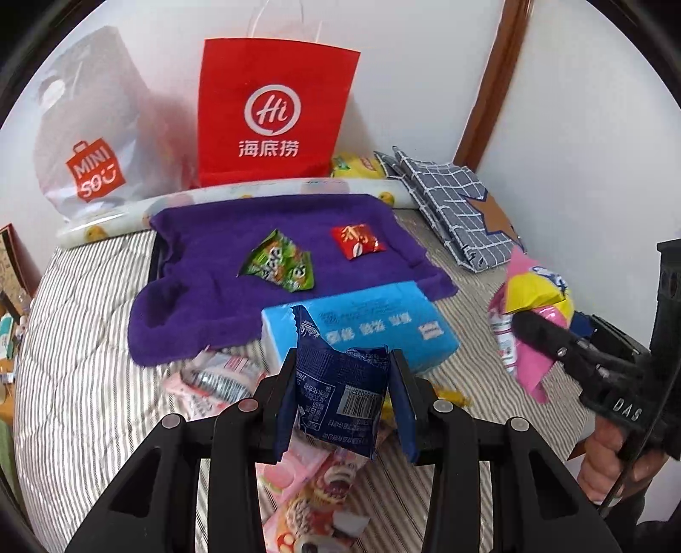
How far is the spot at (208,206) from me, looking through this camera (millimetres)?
313 millimetres
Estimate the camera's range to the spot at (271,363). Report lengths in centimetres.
20 centimetres
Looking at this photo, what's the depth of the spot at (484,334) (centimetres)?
31 centimetres
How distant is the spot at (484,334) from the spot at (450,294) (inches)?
3 inches
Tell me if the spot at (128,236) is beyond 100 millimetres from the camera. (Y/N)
Y
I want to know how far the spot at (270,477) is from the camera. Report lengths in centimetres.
14 centimetres
